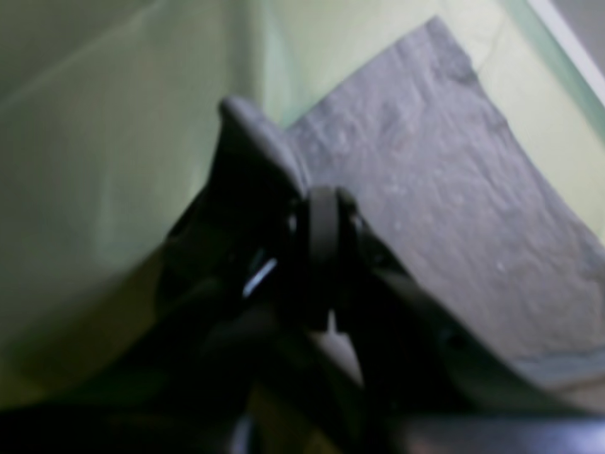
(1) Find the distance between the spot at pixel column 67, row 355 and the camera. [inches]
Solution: 6.6 inches.
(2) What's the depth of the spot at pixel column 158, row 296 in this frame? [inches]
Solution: The spot at pixel column 158, row 296 sits about 7.5 inches away.
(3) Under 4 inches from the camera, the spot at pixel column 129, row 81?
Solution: no
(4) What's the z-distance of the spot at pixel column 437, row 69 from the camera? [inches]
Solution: Roughly 13.8 inches.
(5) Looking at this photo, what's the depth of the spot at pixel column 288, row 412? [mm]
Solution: Roughly 192 millimetres from the viewpoint.
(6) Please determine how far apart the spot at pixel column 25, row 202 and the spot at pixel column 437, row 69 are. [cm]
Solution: Somewhere around 36.2 centimetres.
